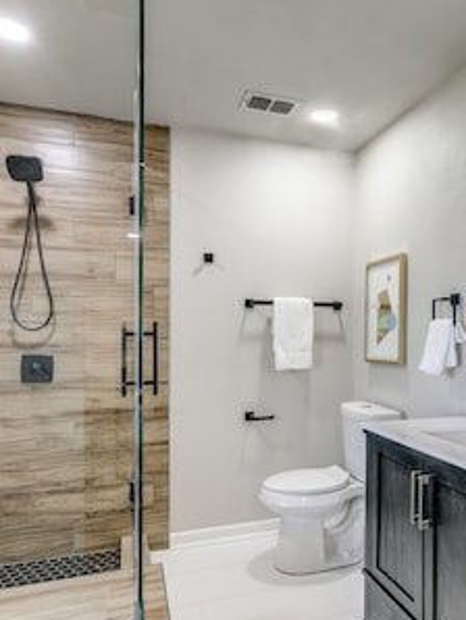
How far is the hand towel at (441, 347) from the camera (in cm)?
230.3
